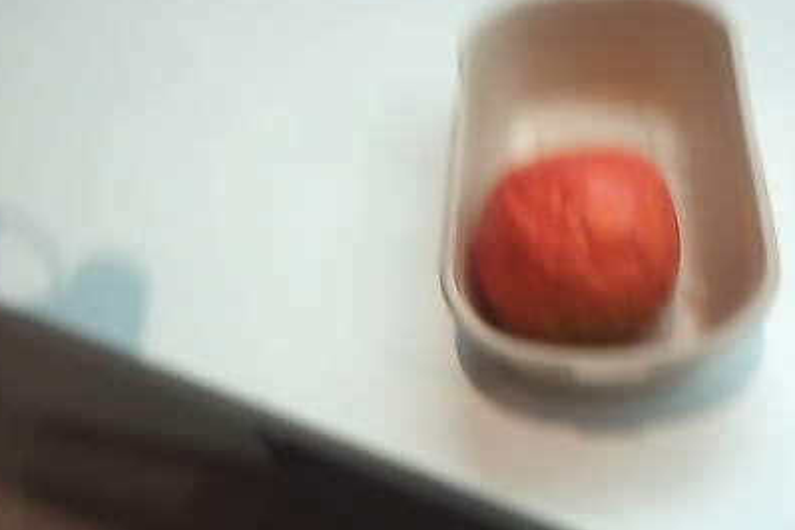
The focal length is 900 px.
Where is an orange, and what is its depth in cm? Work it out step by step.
Location: (574, 252)
Edge pixels: (473, 245), (678, 245)
Span in the image = 678 − 473 = 205 px
Real span ≈ 7.0 cm
Depth = focal length × real span / span in the image = 900 × 7.0 / 205 = 30.7 cm
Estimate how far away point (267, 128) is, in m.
0.439
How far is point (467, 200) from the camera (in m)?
0.342
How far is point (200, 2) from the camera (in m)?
0.501
